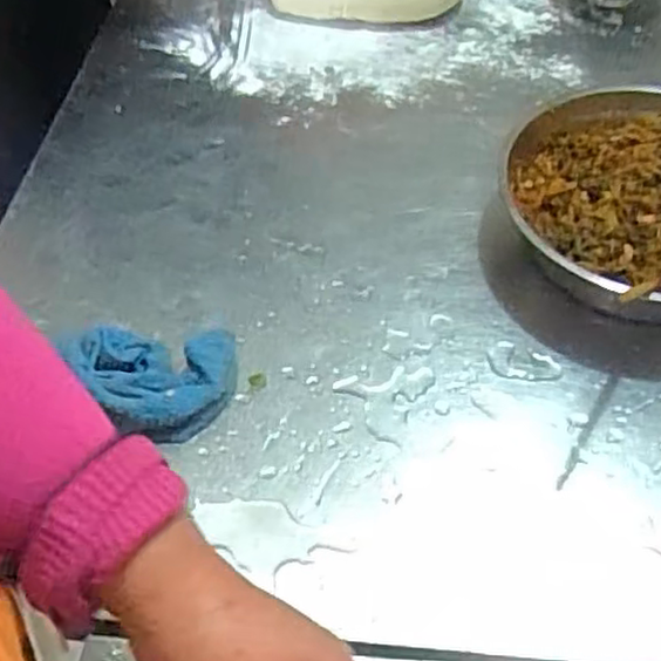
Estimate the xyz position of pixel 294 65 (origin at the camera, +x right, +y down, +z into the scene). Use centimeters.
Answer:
(-4.1, -30.2, 91.4)

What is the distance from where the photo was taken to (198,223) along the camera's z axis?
0.77 metres

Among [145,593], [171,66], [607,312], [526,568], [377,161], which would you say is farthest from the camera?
[171,66]

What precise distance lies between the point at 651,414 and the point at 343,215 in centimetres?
32.0

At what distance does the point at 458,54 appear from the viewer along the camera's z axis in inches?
35.29

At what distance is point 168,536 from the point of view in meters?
0.35

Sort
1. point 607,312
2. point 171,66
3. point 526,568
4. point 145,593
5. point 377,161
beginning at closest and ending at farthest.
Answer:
point 145,593
point 526,568
point 607,312
point 377,161
point 171,66

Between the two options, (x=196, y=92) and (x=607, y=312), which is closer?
(x=607, y=312)

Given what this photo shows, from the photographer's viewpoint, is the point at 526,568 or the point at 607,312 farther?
the point at 607,312

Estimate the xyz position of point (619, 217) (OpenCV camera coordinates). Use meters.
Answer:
(0.230, -0.090, 0.640)

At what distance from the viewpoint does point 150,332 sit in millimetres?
679

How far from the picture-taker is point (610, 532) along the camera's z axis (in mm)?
564

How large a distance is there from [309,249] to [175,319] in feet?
0.45

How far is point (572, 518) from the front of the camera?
570 mm

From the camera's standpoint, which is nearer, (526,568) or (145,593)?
(145,593)

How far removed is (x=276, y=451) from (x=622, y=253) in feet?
1.02

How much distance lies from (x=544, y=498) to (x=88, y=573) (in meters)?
0.34

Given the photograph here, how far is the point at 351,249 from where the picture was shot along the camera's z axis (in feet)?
2.40

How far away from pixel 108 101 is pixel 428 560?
1.950 ft

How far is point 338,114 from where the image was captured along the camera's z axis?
85.2cm

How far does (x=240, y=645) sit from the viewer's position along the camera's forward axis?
1.149 ft

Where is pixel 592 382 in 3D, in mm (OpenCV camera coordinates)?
(202, 40, 629)

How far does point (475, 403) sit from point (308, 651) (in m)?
0.30
